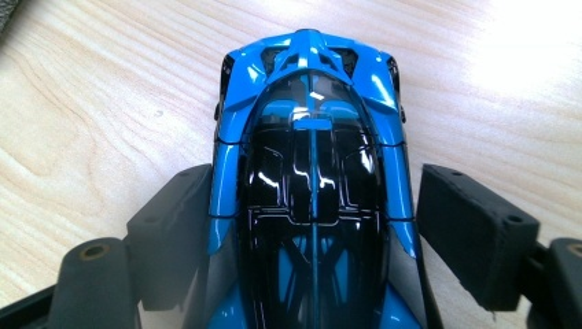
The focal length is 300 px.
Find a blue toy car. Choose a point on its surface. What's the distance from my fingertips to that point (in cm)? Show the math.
Where the fingertips would meet: at (314, 181), depth ≈ 11.2 cm
Blue toy car: at (312, 202), depth ≈ 7.2 cm
Ahead = object depth − fingertip depth = 7.2 − 11.2 = -4.0 cm
Right of the fingertips ≈ -0.4 cm
Down from the fingertips ≈ 0.3 cm
Straight-line distance = √(ahead² + right² + down²) = √((-4.0)² + (-0.4)² + 0.3²) = 4.0 cm
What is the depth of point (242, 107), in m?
0.090
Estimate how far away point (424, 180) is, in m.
0.087
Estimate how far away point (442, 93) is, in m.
0.135
